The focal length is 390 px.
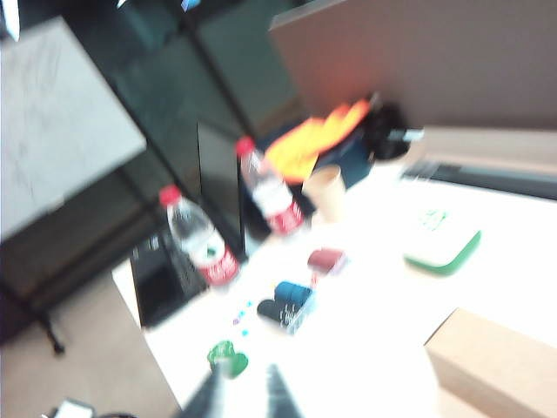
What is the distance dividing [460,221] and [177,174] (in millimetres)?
2751

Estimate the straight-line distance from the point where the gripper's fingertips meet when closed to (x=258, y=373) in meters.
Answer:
0.495

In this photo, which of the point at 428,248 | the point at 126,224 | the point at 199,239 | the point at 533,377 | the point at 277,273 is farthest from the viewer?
the point at 126,224

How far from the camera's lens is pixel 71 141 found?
2223 mm

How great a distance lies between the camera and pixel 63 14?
2.519 m

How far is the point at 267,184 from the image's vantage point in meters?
0.699

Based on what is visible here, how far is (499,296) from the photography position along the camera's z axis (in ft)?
1.574

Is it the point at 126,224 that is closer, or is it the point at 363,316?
the point at 363,316

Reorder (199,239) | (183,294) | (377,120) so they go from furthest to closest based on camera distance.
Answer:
(377,120) > (183,294) > (199,239)

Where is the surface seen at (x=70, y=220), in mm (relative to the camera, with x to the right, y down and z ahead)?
(-1469, 89, 2738)

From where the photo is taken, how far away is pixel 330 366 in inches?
19.99

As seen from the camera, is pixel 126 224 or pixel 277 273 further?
pixel 126 224

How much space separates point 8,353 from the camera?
256.8 centimetres

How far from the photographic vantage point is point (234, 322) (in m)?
0.666

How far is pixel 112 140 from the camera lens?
2.340 metres

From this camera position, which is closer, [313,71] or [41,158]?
[313,71]

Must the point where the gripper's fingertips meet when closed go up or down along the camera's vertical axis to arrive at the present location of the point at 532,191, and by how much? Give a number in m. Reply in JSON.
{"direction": "up", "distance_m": 0.062}

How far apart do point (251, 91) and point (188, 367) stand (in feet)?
9.867

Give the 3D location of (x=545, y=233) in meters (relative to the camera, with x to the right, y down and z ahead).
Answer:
(0.345, 0.034, 0.525)

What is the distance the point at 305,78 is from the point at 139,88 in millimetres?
2188

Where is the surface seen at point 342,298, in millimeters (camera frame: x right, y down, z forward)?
(89, 136, 596)

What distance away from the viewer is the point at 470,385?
36.9 cm

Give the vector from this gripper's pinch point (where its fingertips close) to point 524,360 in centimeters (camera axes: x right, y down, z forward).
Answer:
(21.7, 9.5, 24.7)

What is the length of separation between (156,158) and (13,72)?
109.3 cm

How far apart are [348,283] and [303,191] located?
0.210m

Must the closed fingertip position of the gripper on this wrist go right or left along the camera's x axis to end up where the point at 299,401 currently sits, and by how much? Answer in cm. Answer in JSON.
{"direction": "right", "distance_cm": 2.9}

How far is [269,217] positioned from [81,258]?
2544 millimetres
